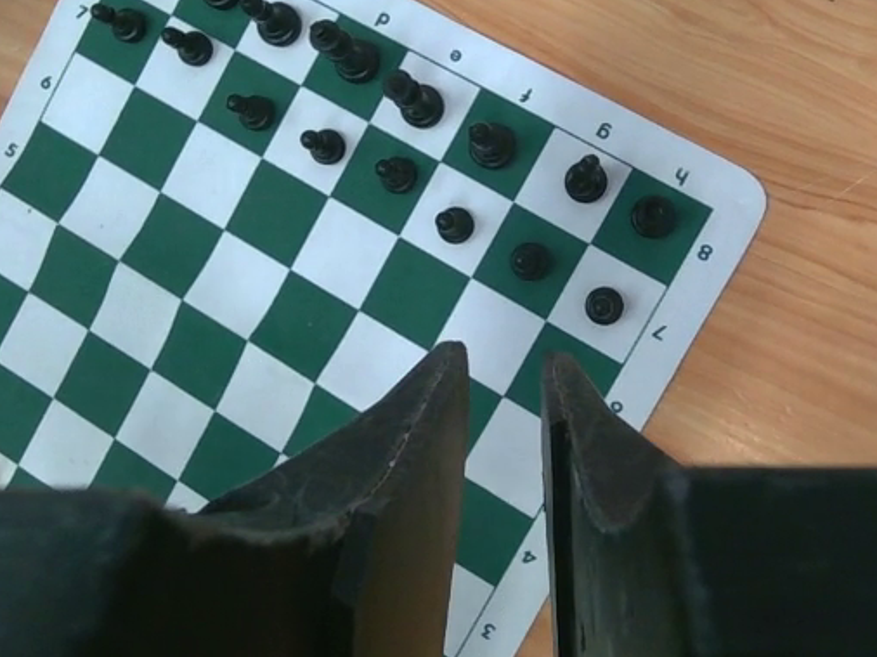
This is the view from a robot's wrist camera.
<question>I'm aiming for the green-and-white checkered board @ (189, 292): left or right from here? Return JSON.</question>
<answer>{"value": "left"}</answer>
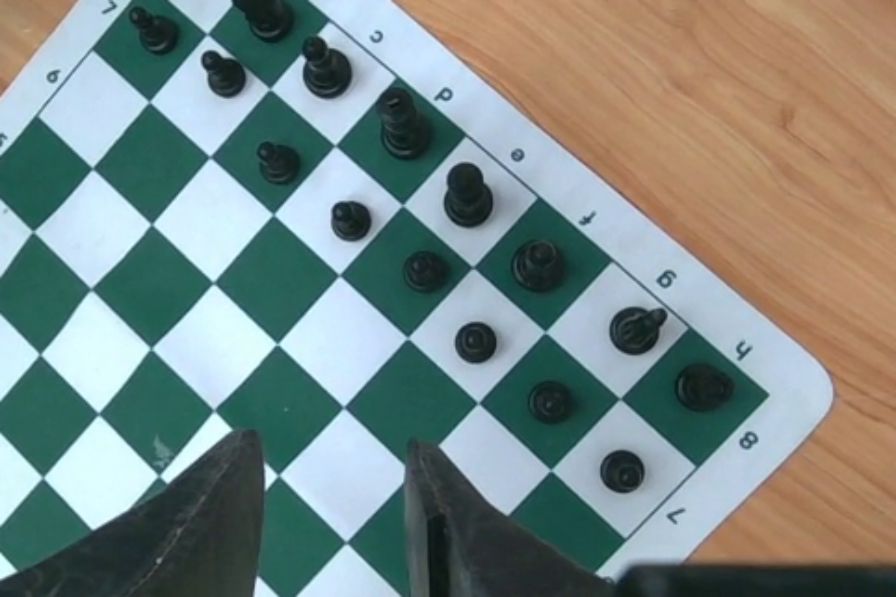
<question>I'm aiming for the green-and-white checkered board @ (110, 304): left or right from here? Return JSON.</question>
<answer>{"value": "left"}</answer>
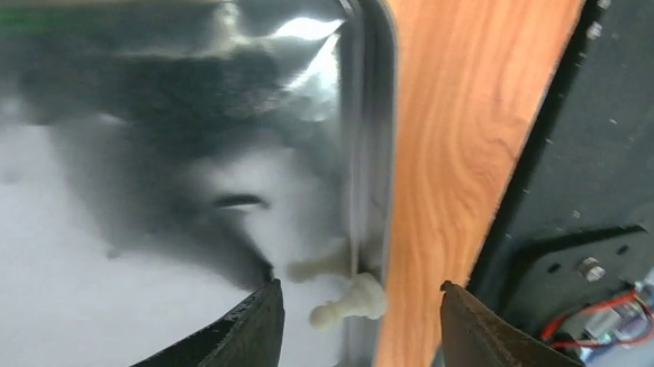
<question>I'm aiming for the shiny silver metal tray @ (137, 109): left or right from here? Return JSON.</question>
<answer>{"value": "left"}</answer>
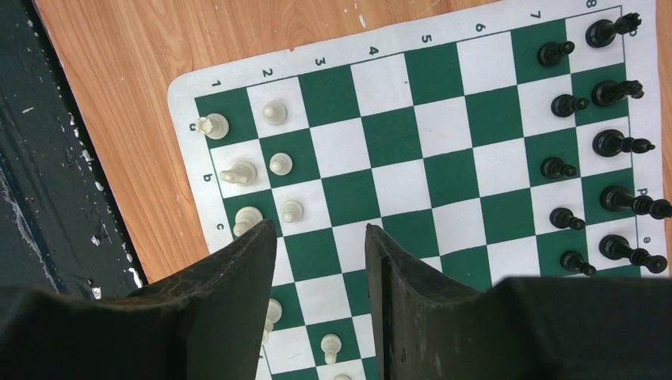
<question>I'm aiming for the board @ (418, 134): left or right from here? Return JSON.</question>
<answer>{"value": "right"}</answer>
